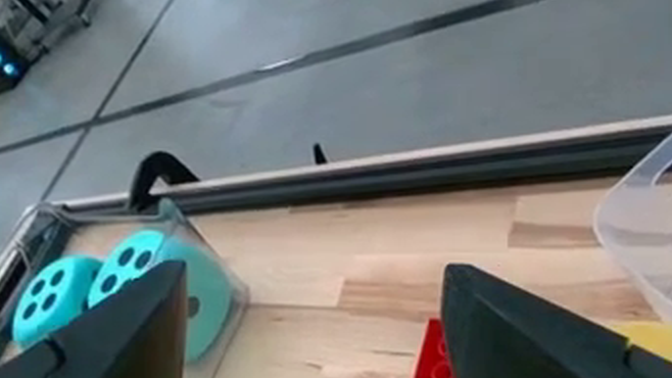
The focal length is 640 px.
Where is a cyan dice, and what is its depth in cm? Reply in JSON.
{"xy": [53, 294], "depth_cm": 54.3}
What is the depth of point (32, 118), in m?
4.20
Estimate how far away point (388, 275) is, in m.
0.45
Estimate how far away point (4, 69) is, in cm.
486.1
